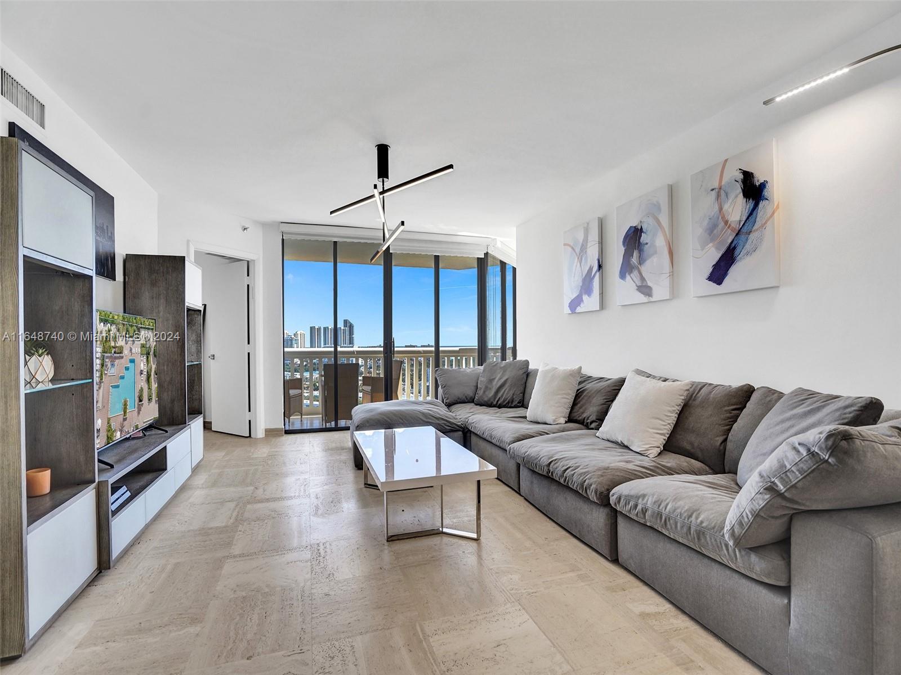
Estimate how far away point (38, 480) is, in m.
1.996
